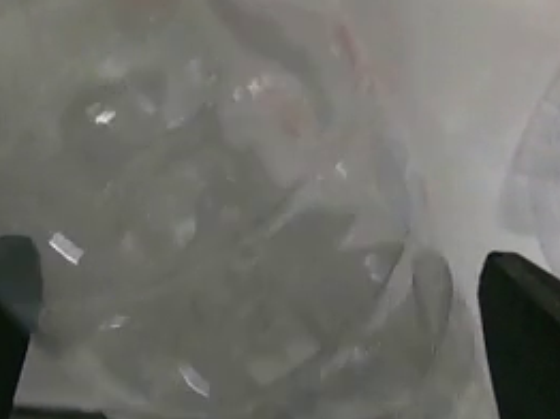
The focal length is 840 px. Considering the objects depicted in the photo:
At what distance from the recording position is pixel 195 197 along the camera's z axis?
0.144 m

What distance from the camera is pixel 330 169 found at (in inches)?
6.20

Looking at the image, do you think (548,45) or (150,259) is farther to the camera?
(548,45)

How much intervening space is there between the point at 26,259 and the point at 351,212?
0.060 m

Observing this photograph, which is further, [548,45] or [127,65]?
[548,45]

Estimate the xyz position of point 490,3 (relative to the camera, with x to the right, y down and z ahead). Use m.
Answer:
(0.043, -0.042, 0.170)

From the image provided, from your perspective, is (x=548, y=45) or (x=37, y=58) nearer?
(x=37, y=58)

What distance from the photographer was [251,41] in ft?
0.478

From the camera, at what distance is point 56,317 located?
14.5 cm

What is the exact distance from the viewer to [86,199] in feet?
0.456

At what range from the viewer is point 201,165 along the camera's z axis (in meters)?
0.143

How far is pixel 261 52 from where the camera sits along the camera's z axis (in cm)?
14.7

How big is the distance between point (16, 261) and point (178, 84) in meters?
0.040

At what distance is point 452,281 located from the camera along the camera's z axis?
0.693 feet

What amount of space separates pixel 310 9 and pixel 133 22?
0.115ft

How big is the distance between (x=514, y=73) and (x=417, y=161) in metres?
0.029

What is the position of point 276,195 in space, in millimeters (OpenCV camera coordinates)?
(-1, -3, 151)

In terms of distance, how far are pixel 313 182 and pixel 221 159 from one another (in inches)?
0.77

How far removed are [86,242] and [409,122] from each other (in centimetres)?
7.6

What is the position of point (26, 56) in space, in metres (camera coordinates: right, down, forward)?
(-0.040, -0.024, 0.132)

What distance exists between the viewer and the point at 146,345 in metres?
0.150
